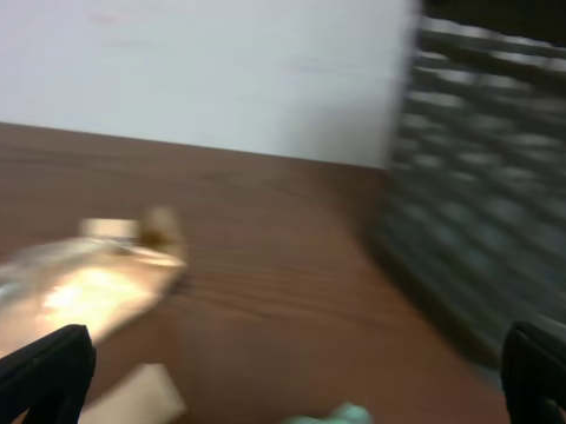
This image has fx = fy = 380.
- camera depth of the spot at pixel (63,74): 53.9 centimeters
- Distance (the spot at pixel (137,187), the spot at pixel (400,343)): 34.6 centimeters
- the spot at pixel (137,187) camera range: 47.2 centimeters
- measured distance the spot at pixel (63,74) to the spot at pixel (353,242): 47.0 centimeters
- the spot at pixel (353,242) camera range: 44.7 centimeters
- the spot at pixel (324,397) range from camera: 27.0 centimeters
